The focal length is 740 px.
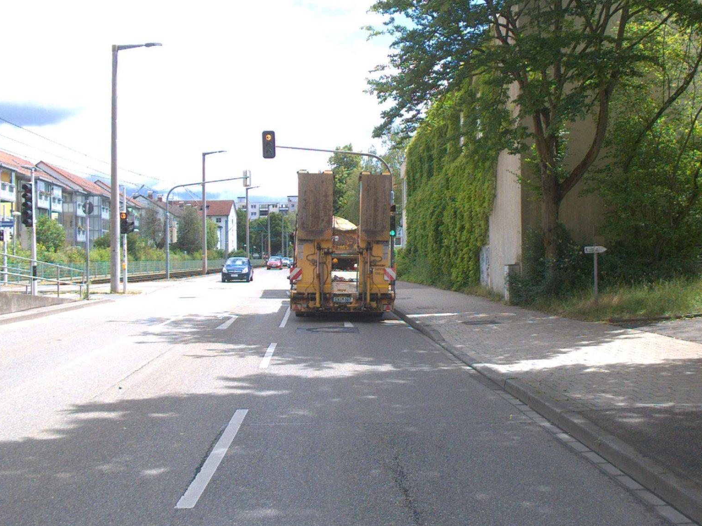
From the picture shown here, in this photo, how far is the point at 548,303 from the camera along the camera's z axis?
18525mm

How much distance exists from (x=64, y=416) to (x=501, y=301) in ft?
54.8

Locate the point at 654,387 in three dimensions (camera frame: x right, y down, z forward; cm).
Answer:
(331, 130, 803)

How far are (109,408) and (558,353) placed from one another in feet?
22.2

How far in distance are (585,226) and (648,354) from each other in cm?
1075

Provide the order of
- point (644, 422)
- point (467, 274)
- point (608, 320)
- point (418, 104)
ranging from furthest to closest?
1. point (467, 274)
2. point (418, 104)
3. point (608, 320)
4. point (644, 422)

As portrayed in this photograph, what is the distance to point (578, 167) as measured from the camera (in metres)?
18.9

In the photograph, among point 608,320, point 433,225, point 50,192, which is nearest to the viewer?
point 608,320

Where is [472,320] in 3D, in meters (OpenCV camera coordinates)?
(2.73, 1.24, 16.72)

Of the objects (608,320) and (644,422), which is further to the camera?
(608,320)

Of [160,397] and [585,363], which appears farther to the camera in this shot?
[585,363]

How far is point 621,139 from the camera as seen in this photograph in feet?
62.5

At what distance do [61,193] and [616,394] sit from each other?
79621 mm

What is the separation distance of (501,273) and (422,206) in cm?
1841

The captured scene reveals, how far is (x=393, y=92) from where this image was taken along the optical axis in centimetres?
2001

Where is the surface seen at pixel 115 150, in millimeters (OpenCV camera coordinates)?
(-9519, -4332, 30224)

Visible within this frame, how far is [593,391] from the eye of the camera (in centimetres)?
808

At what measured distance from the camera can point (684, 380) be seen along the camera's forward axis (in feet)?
27.4

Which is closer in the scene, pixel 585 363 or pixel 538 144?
pixel 585 363

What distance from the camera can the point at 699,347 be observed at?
1055cm

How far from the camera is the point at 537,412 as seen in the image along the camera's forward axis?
7.60 m

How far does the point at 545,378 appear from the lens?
8953 mm

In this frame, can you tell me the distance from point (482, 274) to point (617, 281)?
29.5 feet
